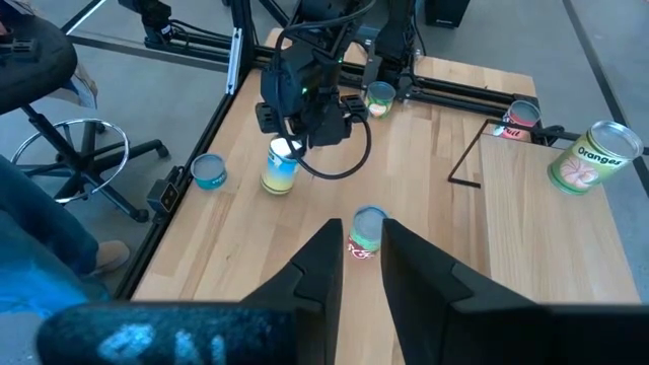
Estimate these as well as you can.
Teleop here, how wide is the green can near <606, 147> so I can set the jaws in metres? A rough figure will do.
0.07 m

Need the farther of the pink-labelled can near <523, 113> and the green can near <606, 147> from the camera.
The pink-labelled can

